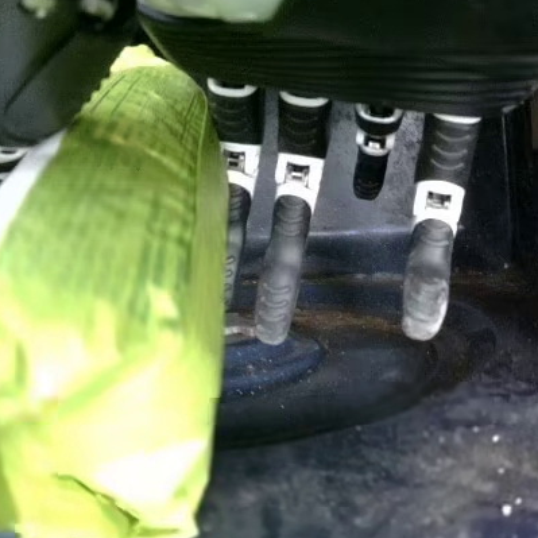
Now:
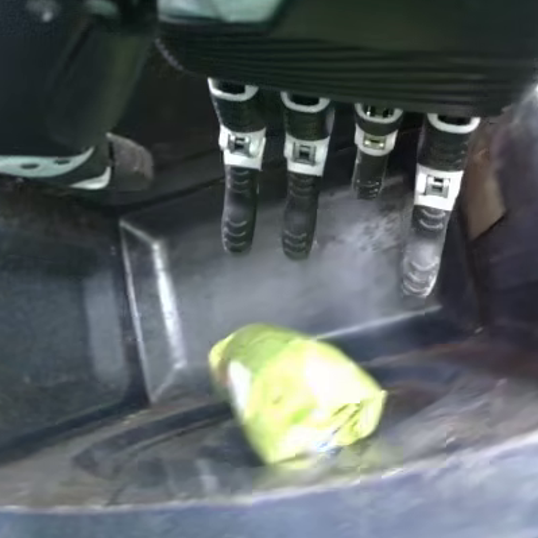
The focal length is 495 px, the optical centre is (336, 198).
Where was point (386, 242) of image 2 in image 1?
[413, 132]
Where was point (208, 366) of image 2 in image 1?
hidden
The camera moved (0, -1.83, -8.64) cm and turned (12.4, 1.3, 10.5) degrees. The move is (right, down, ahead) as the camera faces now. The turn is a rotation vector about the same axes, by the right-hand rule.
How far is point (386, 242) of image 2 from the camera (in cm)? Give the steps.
Match in image 1: (413, 132)
Lens distortion: small
With the camera's turn undone = (413, 132) rotated by (-12.4, -1.3, -10.5) degrees = (398, 227)
Disparity in y = 227 − 242 = -15 px
Pixels from centre = 227 − 198 = 29 px
Depth = (focal length × move down − pixels from centre × move ahead) ÷ disparity = (495 × (-1.83) − 29 × (-8.64)) ÷ (-15) = (-905.85 − (-250.56)) ÷ (-15) = -655.29 ÷ (-15) = 43.7 cm
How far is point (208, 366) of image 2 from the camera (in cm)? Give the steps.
Match in image 1: hidden, so can't triangulate
Estimated depth ≈ 43.3 cm
